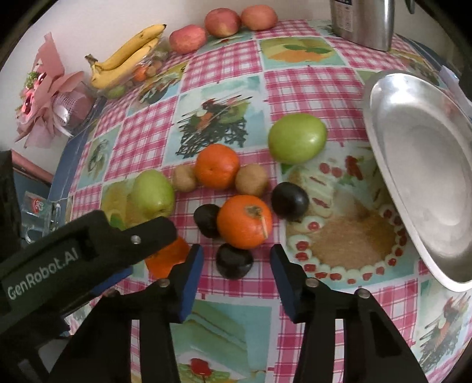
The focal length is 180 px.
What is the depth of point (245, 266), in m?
0.117
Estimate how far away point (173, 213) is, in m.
0.165
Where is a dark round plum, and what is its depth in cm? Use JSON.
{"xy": [205, 214], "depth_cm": 13.1}
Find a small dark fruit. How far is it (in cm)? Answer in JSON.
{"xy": [291, 201], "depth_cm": 11.4}
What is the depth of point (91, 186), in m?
0.235
